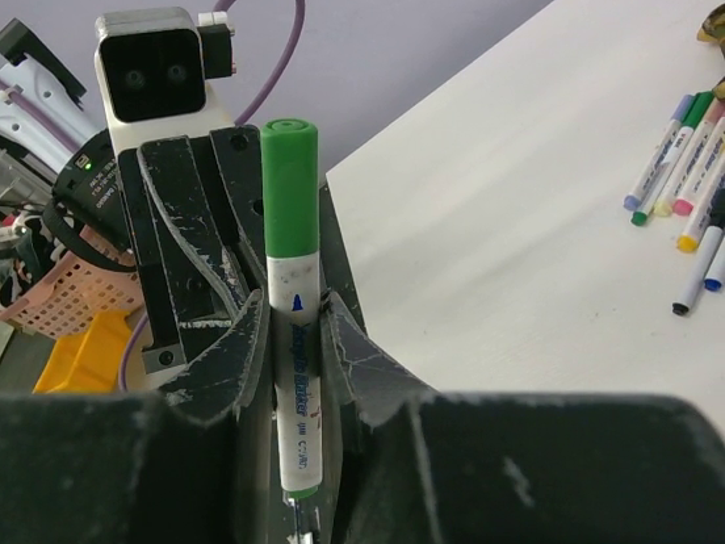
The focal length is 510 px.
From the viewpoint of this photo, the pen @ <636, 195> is 416 mm away.
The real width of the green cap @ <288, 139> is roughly 12 mm.
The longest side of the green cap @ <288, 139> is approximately 31 mm.
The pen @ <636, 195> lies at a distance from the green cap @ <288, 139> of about 413 mm.
